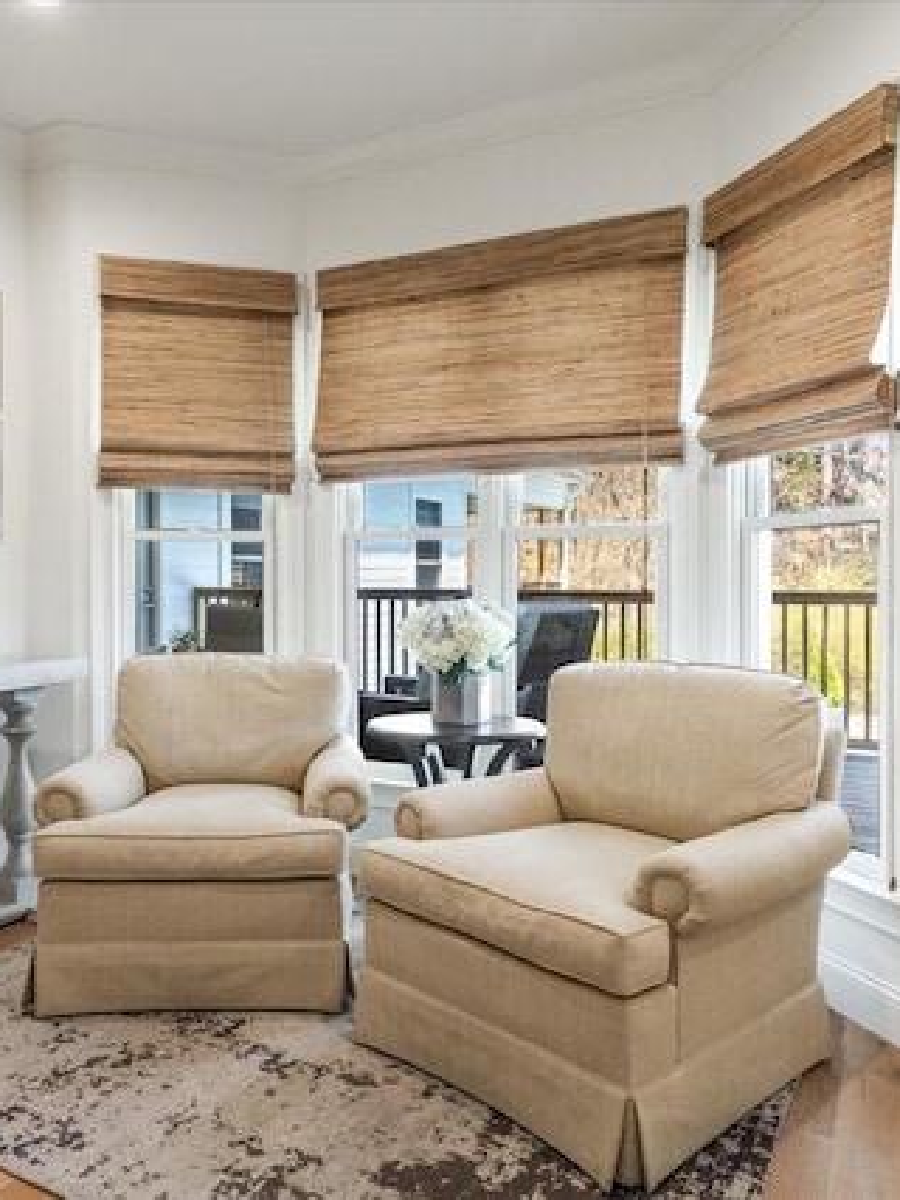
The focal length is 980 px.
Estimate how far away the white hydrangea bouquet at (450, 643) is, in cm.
311.7
